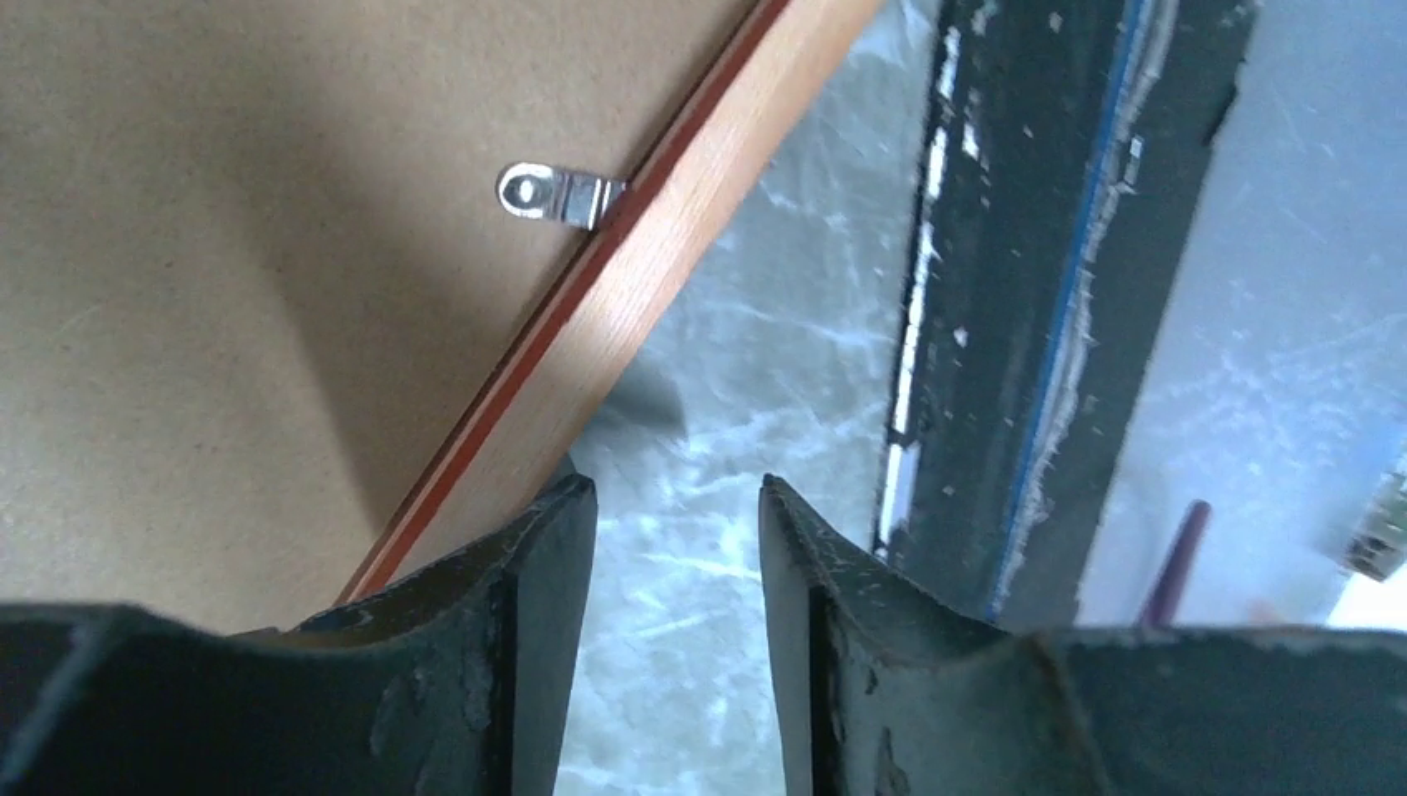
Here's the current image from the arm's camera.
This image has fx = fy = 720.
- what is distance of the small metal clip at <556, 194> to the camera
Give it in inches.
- 4.9 in
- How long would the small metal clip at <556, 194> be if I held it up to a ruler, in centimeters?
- 2.0 cm
